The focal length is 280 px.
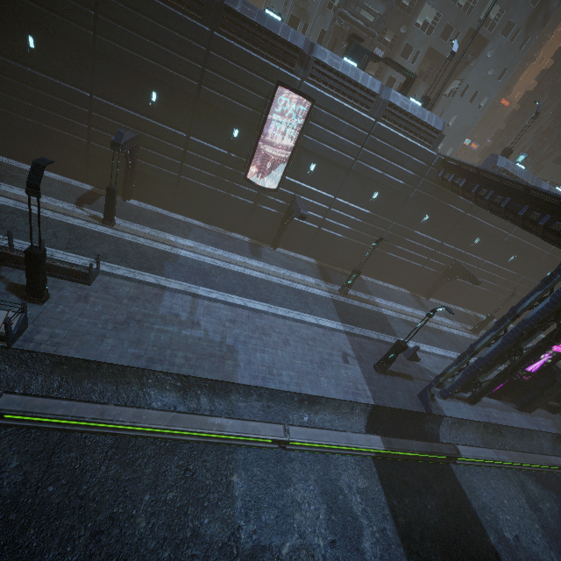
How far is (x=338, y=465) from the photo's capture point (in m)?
12.3

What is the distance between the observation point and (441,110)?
3419 centimetres

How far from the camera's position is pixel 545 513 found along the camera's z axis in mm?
14859

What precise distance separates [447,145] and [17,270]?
4357 cm

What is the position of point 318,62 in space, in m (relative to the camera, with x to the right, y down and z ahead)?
(2.48, -14.17, 18.25)

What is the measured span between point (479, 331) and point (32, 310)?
1336 inches

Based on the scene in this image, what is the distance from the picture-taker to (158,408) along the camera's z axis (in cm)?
1044

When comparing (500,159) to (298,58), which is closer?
(298,58)

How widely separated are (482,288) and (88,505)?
36512 mm

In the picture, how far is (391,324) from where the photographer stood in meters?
22.3

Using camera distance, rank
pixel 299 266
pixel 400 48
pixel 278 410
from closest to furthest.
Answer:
pixel 278 410 < pixel 299 266 < pixel 400 48

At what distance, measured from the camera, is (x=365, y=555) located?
32.9 ft

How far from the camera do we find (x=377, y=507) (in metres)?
11.5

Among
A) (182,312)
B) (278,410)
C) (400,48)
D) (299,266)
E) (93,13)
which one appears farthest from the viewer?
(400,48)

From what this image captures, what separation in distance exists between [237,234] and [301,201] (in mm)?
6210

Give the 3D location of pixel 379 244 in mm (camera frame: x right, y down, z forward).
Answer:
(9223, -3320, 26234)

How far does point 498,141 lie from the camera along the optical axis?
48250 millimetres

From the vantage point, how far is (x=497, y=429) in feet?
57.9

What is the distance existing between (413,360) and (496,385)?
4671 mm

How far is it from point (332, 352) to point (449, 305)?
2186 cm

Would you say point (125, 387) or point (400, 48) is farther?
point (400, 48)

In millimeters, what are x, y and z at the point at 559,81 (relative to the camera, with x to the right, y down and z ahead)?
(39408, -28149, 39594)
